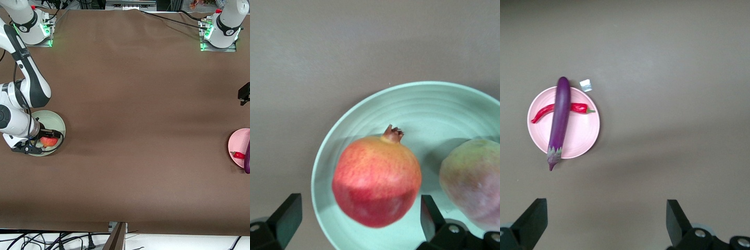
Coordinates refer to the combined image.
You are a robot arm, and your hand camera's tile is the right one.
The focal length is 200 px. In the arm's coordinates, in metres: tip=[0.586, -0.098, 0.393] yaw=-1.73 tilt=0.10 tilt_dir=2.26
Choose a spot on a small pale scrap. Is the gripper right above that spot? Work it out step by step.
Small pale scrap: pixel (586, 84)
Going straight down, the gripper lands at: (626, 125)
Error right in the image ≈ -0.107 m
Error up in the image ≈ 0.114 m
Image right, in the arm's axes = (cos(yaw), sin(yaw)) = (cos(-1.73), sin(-1.73)) = (-0.159, -0.987)
Image up, in the arm's axes = (-sin(yaw), cos(yaw)) = (0.987, -0.159)
Move = error right × image right + error up × image up = -0.107 × (-0.159, -0.987) + 0.114 × (0.987, -0.159) = (0.130, 0.087) m
Target = tip + move = (0.586, -0.098) + (0.130, 0.087) = (0.716, -0.011) m
Distance to move = √(0.130² + 0.087²) = 0.156 m
Lined up (within 0.02 m)? 0.156 ≥ 0.02, so no
